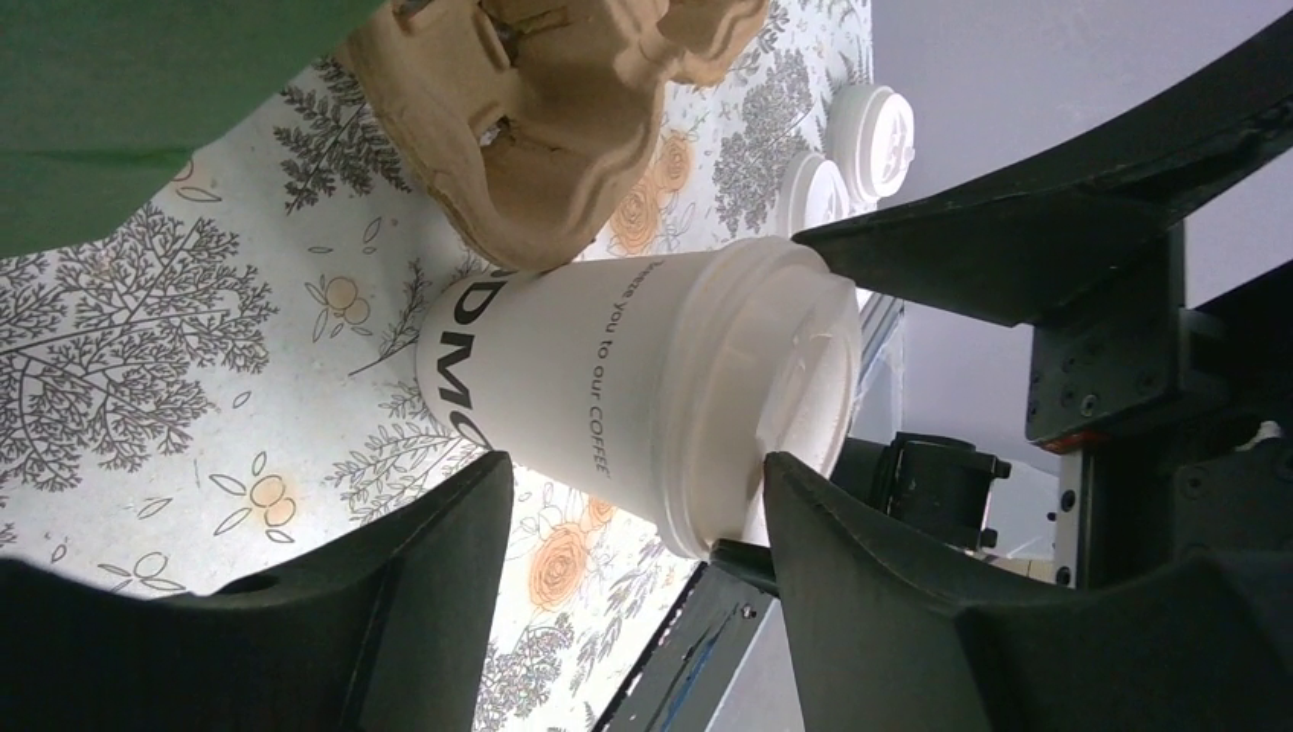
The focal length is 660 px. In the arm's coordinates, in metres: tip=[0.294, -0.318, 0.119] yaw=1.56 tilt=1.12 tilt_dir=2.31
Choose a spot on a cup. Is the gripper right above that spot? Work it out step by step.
Cup: pixel (644, 369)
Spot straight below the gripper: (361, 391)
Gap right in the picture ≈ 0.011 m
Gap up in the picture ≈ 0.017 m
Picture right, in the arm's axes = (cos(yaw), sin(yaw)) = (cos(1.56), sin(1.56)) = (0.011, 1.000)
Picture up, in the arm's axes = (-sin(yaw), cos(yaw)) = (-1.000, 0.011)
Move = gap right × picture right + gap up × picture up = 0.011 × (0.011, 1.000) + 0.017 × (-1.000, 0.011) = (-0.017, 0.011) m
Goal = tip + move = (0.294, -0.318) + (-0.017, 0.011) = (0.277, -0.307) m
Distance to move = √((-0.017)² + 0.011²) = 0.02025 m
Lined up (within 0.02 m)? 0.02025 ≥ 0.02, so no
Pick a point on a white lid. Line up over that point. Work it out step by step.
White lid: pixel (872, 118)
Spot straight below the gripper: (361, 391)
Gap right in the picture ≈ 0.408 m
Gap up in the picture ≈ 0.134 m
Picture right, in the arm's axes = (cos(yaw), sin(yaw)) = (cos(1.56), sin(1.56)) = (0.011, 1.000)
Picture up, in the arm's axes = (-sin(yaw), cos(yaw)) = (-1.000, 0.011)
Move = gap right × picture right + gap up × picture up = 0.408 × (0.011, 1.000) + 0.134 × (-1.000, 0.011) = (-0.130, 0.409) m
Goal = tip + move = (0.294, -0.318) + (-0.130, 0.409) = (0.164, 0.091) m
Distance to move = √((-0.130)² + 0.409²) = 0.429 m
Lined up to begin with (within 0.02 m)? 0.429 ≥ 0.02, so no
